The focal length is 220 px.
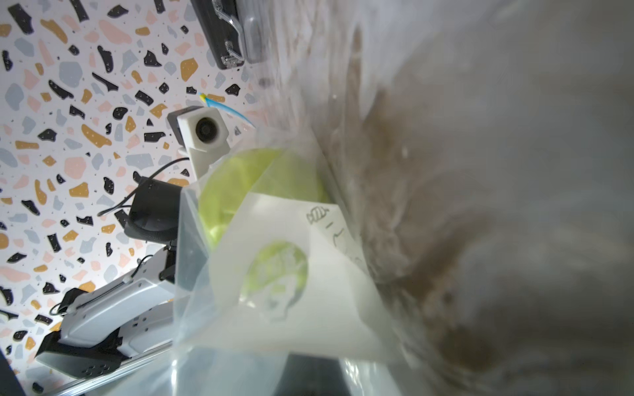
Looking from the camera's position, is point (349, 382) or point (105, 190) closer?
point (349, 382)

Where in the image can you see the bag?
[274,308]

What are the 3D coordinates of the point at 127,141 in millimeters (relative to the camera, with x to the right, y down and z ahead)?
(-537, -150, 644)

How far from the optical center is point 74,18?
55.8cm

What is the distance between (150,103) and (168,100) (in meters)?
0.051

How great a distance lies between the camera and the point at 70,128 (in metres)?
0.608

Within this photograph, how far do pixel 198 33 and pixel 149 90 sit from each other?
205 mm

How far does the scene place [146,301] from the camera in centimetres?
35.9

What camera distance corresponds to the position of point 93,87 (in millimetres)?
599

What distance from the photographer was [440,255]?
49 millimetres

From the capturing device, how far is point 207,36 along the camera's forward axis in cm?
40.2

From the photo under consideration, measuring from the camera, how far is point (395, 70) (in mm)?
47

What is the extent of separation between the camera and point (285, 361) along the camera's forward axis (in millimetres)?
78

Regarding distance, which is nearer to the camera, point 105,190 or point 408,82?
point 408,82

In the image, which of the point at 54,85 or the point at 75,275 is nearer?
the point at 54,85

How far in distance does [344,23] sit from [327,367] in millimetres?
92

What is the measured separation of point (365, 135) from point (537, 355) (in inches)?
2.20

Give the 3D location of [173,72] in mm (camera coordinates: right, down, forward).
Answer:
(-395, -331, 631)
